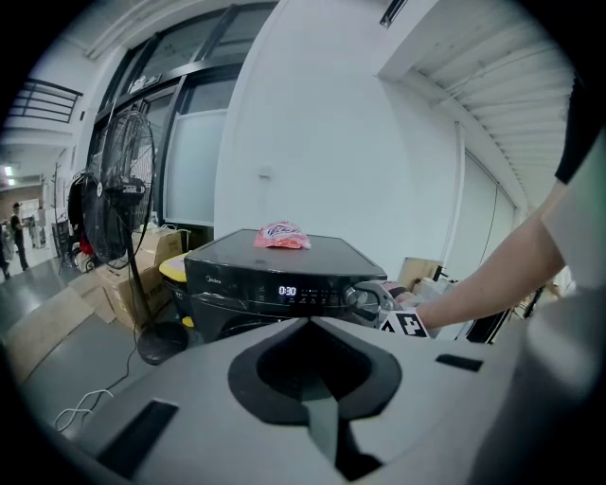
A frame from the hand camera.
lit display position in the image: (x=286, y=291)
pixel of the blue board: not in the image
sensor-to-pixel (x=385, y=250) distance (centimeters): 114.5
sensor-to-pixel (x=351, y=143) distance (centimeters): 91.0
